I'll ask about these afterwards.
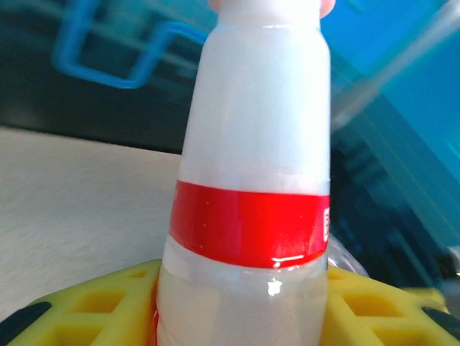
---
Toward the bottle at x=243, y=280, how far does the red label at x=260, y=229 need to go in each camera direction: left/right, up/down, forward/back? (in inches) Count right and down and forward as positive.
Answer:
(-0.1, +0.4, -0.1)
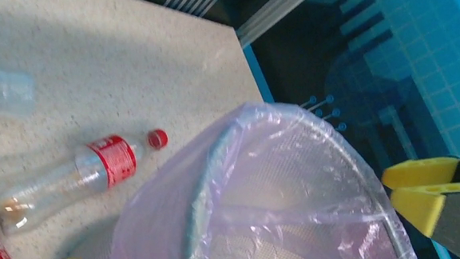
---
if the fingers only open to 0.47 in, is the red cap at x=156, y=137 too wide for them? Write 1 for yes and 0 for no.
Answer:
1
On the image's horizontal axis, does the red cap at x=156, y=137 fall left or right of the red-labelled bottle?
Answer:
right
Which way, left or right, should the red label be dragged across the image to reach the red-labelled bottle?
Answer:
left
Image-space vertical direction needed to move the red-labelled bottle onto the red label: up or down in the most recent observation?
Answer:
up
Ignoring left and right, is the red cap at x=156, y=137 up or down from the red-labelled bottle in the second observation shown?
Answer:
up
